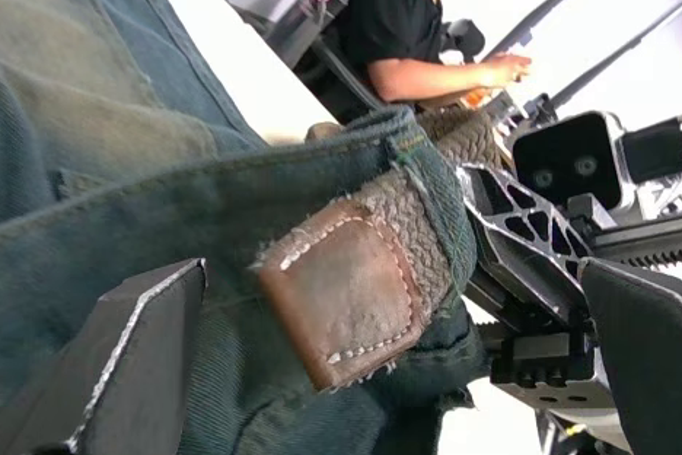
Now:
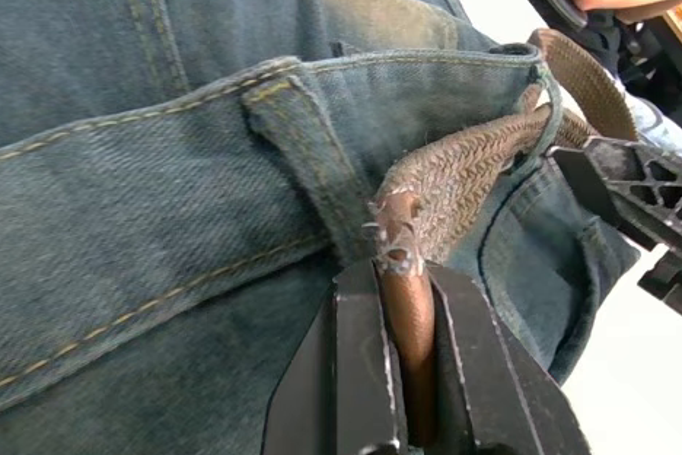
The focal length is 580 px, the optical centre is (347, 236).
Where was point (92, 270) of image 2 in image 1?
out of view
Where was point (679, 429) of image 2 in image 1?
out of view
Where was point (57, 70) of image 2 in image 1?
out of view
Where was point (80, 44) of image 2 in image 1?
out of view
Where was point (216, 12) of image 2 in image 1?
out of view
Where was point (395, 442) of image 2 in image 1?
on the gripper
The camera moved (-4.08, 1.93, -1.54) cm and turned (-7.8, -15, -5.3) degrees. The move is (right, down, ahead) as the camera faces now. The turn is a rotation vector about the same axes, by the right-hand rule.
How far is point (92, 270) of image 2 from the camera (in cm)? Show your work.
In image 1: out of view, so can't triangulate
Depth by eye ~ 11.3 cm
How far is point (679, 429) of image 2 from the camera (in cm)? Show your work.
In image 1: out of view, so can't triangulate
Depth by eye ~ 30.8 cm
